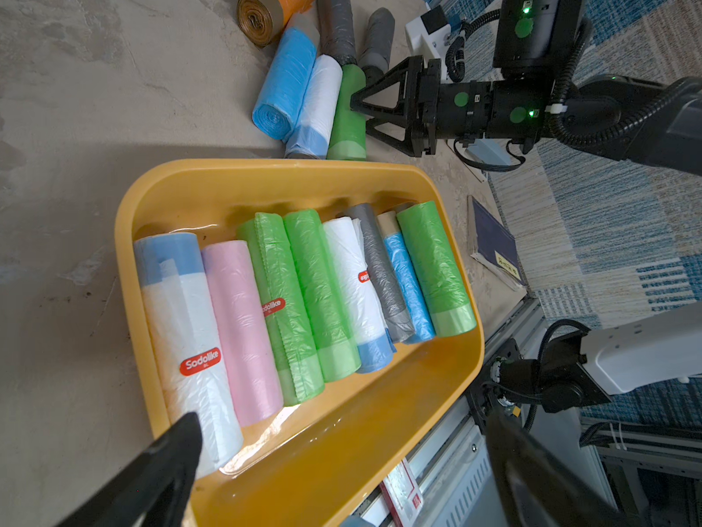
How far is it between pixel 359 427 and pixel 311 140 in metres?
0.27

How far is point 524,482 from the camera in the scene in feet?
0.26

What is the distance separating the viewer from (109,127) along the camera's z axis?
0.23 meters

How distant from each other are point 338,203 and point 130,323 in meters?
0.24

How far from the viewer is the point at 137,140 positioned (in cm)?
24.0

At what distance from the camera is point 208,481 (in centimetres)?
22.3

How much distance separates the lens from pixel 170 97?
0.865ft

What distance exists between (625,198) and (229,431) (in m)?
0.76

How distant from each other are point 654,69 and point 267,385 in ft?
2.54

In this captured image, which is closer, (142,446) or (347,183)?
(142,446)

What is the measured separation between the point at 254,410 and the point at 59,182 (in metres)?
0.21

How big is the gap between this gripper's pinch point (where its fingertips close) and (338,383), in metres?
0.23

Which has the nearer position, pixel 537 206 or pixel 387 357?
pixel 387 357

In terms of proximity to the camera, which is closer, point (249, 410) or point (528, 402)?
point (249, 410)

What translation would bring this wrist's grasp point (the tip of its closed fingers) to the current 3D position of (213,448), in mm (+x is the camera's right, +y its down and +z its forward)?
(-85, 61, 90)

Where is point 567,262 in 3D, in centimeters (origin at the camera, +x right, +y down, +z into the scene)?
(48.6, -0.3, 67.2)

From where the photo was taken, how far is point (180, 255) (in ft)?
0.65

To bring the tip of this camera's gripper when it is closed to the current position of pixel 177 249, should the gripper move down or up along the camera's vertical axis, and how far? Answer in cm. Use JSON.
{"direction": "up", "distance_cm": 5.7}

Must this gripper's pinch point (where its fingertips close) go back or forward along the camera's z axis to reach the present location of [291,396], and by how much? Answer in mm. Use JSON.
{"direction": "forward", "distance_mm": 137}

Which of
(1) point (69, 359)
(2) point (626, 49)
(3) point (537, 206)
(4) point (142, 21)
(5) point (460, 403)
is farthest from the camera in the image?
(3) point (537, 206)

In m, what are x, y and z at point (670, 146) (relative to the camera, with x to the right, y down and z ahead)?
(0.275, -0.094, 0.256)

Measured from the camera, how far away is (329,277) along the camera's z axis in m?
0.28

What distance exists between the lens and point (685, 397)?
63.5cm

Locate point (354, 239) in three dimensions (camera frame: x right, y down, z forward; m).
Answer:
(0.003, -0.024, 0.305)

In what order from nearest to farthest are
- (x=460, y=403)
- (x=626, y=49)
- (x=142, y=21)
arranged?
(x=142, y=21) → (x=460, y=403) → (x=626, y=49)

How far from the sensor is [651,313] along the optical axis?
59.8 centimetres

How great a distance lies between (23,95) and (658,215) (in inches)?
34.54
